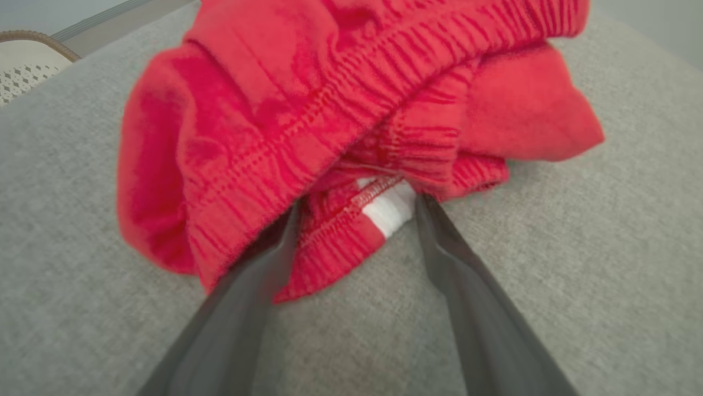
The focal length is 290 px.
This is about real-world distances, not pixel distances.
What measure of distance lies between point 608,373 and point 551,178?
64 millimetres

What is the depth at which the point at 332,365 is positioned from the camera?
0.08m

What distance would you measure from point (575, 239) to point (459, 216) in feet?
0.14

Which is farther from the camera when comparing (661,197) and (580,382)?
(661,197)

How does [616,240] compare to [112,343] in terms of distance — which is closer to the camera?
[112,343]

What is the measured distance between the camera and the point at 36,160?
0.10 metres

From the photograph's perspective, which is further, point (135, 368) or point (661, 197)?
point (661, 197)

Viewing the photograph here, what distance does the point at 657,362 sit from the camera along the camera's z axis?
8.4 cm

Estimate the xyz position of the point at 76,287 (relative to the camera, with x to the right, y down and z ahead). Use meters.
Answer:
(-0.080, 0.026, 0.081)

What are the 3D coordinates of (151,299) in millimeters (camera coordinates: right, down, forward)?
(-57, 29, 81)

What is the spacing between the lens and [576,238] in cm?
9.8

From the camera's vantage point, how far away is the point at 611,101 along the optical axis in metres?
0.13

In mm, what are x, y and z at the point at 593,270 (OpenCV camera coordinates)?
(80, 24, 94)

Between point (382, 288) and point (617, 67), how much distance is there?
0.570 ft

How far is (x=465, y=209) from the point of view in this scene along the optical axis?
3.93 inches

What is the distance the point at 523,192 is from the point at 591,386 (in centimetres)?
6.1

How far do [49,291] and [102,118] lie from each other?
65 millimetres

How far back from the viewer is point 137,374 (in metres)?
0.07

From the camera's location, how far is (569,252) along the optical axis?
0.10 metres

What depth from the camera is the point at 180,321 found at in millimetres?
79

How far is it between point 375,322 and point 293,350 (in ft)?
0.08
